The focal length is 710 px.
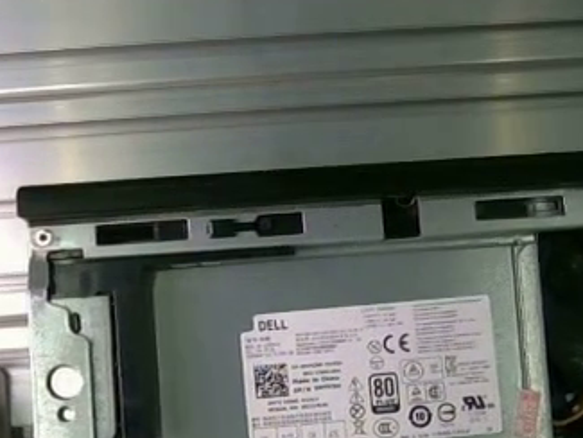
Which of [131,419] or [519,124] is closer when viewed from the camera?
[131,419]

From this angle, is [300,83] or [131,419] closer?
[131,419]

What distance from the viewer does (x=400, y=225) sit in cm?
21.2

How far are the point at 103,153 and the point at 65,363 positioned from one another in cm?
20.3

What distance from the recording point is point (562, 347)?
0.370 m

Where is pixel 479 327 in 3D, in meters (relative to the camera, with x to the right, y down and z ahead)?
(0.058, 0.034, 0.219)

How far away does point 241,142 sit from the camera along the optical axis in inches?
15.18

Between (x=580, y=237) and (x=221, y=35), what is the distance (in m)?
0.231

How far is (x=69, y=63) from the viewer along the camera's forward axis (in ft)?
1.263

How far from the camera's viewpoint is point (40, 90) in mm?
381

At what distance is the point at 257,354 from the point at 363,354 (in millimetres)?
32

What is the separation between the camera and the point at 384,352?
0.706 feet

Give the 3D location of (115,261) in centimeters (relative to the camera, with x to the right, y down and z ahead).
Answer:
(-5.1, 1.2, 20.4)

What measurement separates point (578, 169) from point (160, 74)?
0.784 feet

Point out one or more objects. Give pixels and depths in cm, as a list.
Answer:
- white paper sticker [388, 377]: 21.4 cm
- power supply [196, 381]: 20.9 cm

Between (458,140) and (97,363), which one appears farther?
(458,140)

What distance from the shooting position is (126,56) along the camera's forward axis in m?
0.388

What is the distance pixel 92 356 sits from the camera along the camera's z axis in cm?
19.5
